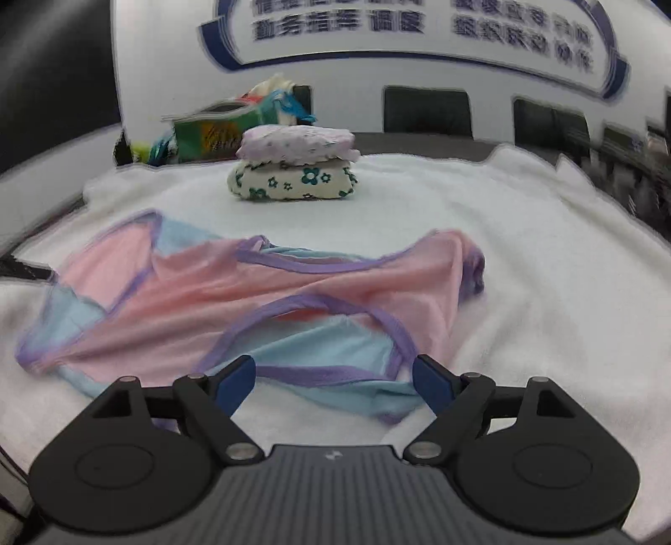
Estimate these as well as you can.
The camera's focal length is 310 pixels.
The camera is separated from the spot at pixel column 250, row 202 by 44 cm.
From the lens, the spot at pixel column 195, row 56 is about 203 cm away.
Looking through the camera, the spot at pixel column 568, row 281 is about 24 cm away.
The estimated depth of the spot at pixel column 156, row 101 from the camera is 215 cm.
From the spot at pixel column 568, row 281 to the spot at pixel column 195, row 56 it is 308 cm.
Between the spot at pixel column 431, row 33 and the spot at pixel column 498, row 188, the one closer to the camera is the spot at pixel column 498, row 188.
